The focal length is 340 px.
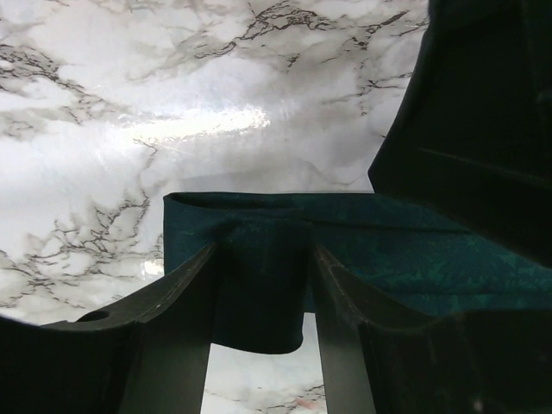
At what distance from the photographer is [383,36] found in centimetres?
16.3

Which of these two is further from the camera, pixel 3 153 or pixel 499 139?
pixel 3 153

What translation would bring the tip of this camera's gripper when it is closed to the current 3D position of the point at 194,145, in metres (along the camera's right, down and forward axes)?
(-0.037, -0.053, 0.026)

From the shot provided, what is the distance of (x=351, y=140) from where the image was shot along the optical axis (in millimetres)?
173

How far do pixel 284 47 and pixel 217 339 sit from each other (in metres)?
0.141

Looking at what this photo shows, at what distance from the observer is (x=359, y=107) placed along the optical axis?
0.170 meters

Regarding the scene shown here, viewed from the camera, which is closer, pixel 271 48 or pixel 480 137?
pixel 480 137

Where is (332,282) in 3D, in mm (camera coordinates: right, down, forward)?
(16, 21, 99)

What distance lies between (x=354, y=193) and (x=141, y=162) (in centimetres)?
11.3

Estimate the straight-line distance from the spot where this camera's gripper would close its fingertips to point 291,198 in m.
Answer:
0.040

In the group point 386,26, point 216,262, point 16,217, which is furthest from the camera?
point 16,217

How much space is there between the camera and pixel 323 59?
0.545ft

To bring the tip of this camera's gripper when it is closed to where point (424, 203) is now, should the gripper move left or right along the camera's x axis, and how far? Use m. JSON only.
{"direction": "right", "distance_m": 0.058}

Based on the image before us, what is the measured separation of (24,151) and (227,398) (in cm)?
18.1

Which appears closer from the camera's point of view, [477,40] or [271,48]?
[477,40]

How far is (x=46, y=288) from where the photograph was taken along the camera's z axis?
0.192m

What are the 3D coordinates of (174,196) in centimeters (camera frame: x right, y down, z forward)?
(-5.4, -0.8, 17.6)

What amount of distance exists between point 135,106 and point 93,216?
6.4cm

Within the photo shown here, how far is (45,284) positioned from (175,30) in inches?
6.19

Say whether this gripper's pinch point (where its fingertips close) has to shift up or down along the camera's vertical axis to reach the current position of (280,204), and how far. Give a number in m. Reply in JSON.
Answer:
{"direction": "up", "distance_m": 0.022}

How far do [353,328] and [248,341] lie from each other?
8.9 centimetres

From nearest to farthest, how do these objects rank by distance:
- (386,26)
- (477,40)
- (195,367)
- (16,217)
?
(477,40)
(195,367)
(386,26)
(16,217)

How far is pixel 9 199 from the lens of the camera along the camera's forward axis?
183mm

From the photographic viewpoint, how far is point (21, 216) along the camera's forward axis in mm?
184

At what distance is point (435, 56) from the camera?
78 mm

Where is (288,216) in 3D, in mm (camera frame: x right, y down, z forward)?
(5, 3, 173)

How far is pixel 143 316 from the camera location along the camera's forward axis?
0.241ft
